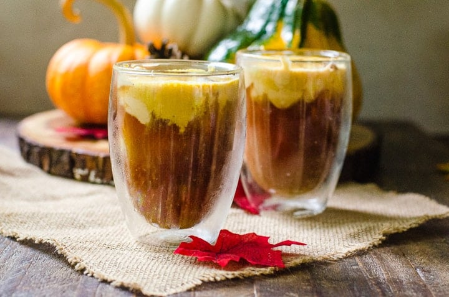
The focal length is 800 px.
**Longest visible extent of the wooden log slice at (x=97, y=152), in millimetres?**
That's around 308 mm.

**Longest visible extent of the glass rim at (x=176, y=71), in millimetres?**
That's around 85 mm.

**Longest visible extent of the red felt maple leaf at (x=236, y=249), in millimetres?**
That's around 80 mm.

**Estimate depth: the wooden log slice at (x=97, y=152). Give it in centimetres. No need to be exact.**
About 66 cm from the camera.

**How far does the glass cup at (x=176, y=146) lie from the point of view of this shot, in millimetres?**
Approximately 495 mm.

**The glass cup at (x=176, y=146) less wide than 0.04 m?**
No.

